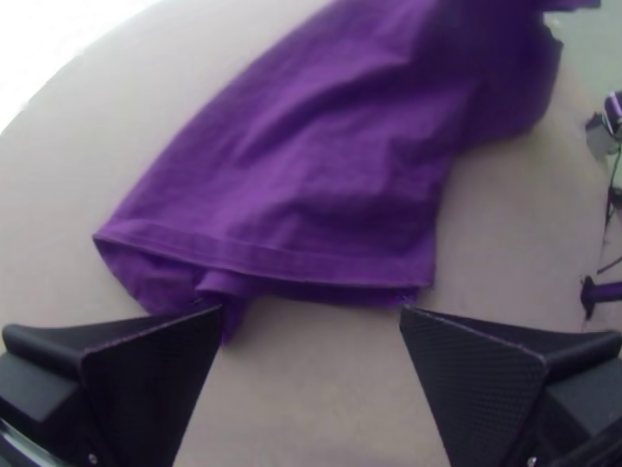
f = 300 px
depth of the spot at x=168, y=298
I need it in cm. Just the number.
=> 20
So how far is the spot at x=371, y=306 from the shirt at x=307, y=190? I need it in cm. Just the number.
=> 11
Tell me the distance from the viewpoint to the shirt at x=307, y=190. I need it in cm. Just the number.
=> 21
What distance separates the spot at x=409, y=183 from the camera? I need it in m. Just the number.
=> 0.23
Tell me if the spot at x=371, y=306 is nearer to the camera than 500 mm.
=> Yes
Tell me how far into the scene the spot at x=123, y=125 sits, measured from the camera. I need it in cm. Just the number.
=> 23
